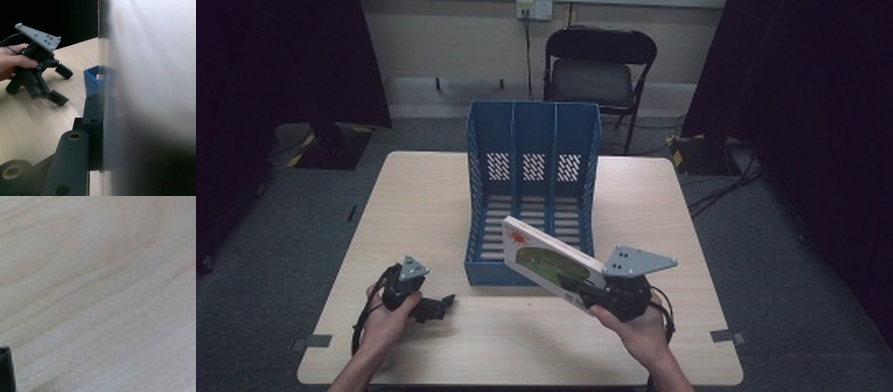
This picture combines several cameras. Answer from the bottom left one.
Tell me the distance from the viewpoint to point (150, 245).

0.124m.

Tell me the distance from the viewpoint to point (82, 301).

0.117m.

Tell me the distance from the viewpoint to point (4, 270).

0.127m.

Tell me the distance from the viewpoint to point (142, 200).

0.134m.

